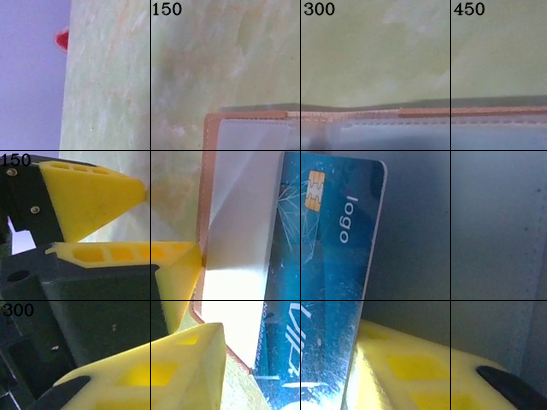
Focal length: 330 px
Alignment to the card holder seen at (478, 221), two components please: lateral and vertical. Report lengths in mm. right by 47; up by 36
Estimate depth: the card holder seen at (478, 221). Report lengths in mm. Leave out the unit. 79
